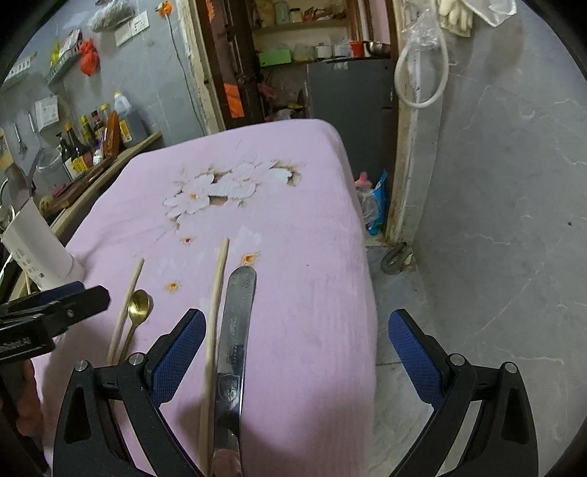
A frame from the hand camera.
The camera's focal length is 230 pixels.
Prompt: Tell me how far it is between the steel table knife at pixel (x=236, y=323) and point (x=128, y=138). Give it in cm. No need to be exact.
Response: Approx. 90 centimeters

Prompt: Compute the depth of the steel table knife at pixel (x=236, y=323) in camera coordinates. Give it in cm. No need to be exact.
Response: Approx. 13 centimeters

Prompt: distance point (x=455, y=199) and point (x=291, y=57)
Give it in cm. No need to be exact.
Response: Approx. 163 centimeters

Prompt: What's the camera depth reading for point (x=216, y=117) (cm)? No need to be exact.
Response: Approx. 70 centimeters

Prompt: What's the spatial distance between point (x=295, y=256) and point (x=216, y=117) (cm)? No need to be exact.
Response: Approx. 78 centimeters

